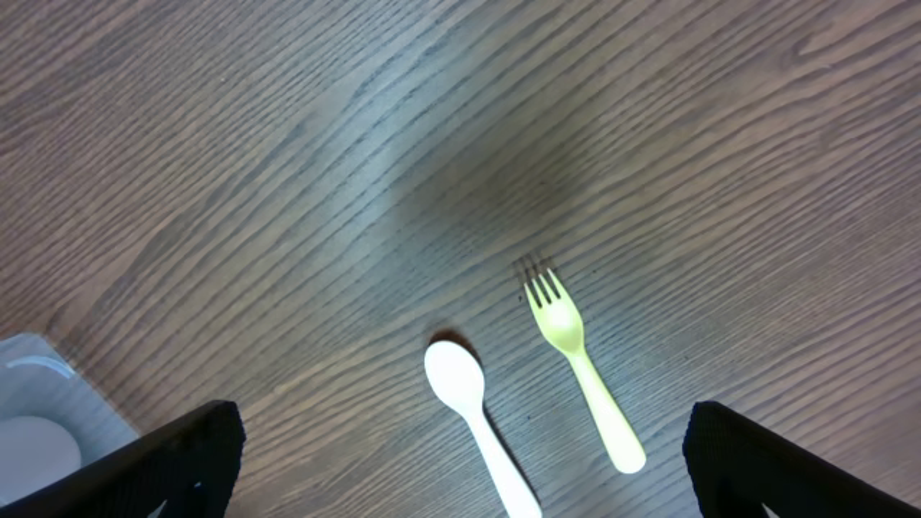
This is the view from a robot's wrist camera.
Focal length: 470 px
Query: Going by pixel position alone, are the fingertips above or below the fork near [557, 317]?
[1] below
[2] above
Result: [1]
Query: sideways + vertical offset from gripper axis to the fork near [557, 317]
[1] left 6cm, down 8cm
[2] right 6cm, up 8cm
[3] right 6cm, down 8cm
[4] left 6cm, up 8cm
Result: [3]
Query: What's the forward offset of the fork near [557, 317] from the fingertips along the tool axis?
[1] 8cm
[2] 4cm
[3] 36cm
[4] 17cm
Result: [4]
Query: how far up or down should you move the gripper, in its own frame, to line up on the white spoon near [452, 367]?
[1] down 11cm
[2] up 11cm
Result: [1]
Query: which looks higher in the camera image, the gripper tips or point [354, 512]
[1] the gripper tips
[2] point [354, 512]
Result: [1]
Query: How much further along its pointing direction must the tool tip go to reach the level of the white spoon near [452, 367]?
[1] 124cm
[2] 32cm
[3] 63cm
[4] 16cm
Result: [4]
